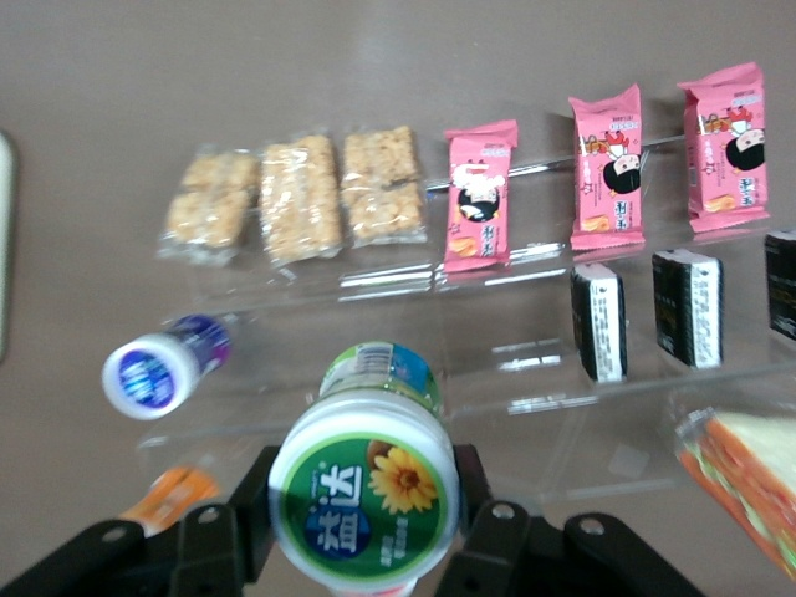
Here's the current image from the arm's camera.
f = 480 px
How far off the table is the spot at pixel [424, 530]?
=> About 35 centimetres
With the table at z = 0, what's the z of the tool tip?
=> About 32 centimetres
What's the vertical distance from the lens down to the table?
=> About 46 centimetres
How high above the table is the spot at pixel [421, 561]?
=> About 35 centimetres
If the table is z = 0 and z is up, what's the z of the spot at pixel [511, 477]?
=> About 0 centimetres
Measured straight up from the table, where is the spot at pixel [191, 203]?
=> About 5 centimetres
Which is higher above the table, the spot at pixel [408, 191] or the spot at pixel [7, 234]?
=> The spot at pixel [408, 191]
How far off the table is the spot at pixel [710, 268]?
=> About 14 centimetres
